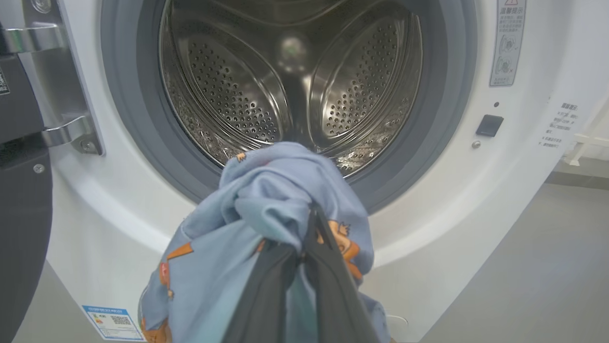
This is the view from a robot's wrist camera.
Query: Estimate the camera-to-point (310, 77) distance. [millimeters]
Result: 494 mm
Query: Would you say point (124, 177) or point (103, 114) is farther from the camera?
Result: Point (124, 177)
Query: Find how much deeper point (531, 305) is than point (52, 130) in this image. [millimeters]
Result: 394 mm
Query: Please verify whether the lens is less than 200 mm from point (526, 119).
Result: No
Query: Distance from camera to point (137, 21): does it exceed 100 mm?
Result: Yes
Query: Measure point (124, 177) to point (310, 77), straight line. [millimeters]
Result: 362 mm
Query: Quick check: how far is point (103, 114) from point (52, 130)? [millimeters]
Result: 39 mm
